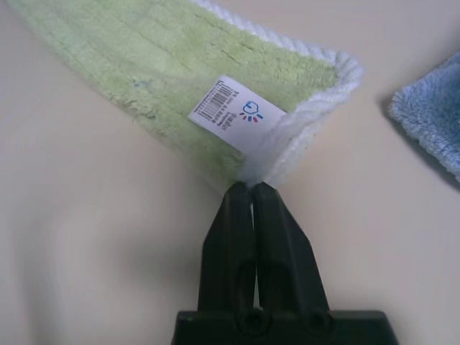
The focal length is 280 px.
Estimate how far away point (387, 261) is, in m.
0.132
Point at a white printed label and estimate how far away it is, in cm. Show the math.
Location: (233, 112)
Opposite edges: (221, 139), (252, 91)
Size in the image = √((252 − 221)² + (139 − 91)²) = 57 px
Physical size ≈ 3.2 cm
Depth = focal length × physical size ÷ size in the image = 280 × 3.2 ÷ 57 = 15.7 cm
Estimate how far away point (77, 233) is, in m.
0.159
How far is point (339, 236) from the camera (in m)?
0.139
